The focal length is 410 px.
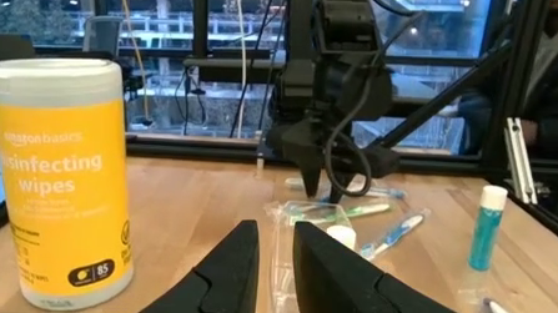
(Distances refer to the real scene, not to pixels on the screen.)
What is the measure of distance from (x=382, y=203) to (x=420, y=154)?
0.251 m

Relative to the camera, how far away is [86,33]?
265.6 cm

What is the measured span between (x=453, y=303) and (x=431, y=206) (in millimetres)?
246

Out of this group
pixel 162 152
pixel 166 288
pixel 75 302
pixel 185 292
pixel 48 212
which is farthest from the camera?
pixel 162 152

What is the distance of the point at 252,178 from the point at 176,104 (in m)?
2.779

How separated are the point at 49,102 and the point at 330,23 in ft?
1.105

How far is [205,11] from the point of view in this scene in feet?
4.045

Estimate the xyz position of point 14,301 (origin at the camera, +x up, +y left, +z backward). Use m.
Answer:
(-0.136, 0.248, -0.349)

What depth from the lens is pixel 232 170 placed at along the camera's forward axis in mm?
738

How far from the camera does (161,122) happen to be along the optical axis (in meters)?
3.340

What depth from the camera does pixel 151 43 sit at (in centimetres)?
334.7

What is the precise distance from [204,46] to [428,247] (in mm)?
980

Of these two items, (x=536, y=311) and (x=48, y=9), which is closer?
(x=536, y=311)

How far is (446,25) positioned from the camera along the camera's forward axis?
11.344 ft

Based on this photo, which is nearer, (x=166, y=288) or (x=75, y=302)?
(x=75, y=302)

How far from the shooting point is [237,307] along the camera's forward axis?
61mm

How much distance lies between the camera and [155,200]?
1.925ft

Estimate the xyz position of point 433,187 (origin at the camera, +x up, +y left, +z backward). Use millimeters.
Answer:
(-53, -259, -712)

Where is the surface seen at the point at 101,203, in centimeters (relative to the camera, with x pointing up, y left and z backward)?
(-4.1, 15.3, -33.3)

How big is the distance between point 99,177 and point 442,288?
13.86 inches

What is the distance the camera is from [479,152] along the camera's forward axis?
2.618ft

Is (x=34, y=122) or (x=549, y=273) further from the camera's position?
(x=549, y=273)

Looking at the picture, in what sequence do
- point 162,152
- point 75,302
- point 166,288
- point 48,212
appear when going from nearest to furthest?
1. point 48,212
2. point 75,302
3. point 166,288
4. point 162,152
